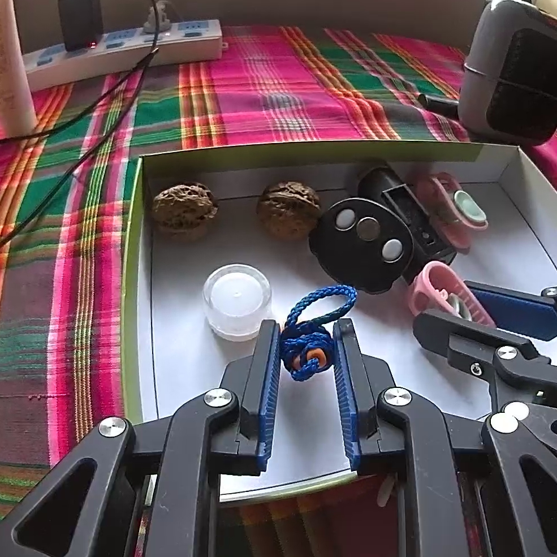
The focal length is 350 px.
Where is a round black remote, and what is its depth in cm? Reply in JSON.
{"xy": [361, 243], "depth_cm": 15.5}
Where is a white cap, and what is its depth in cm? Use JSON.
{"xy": [235, 292], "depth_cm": 13.0}
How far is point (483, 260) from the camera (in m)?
0.182
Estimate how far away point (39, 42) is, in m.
0.342
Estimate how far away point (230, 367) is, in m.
0.092
